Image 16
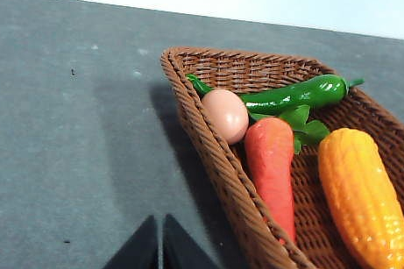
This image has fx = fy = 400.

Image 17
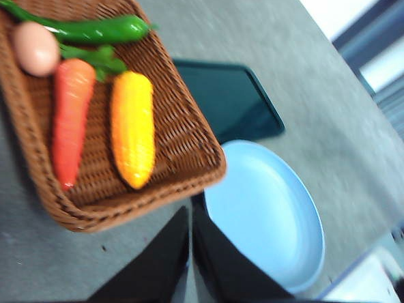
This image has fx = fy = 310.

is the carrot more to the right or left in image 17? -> left
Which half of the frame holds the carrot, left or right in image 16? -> right
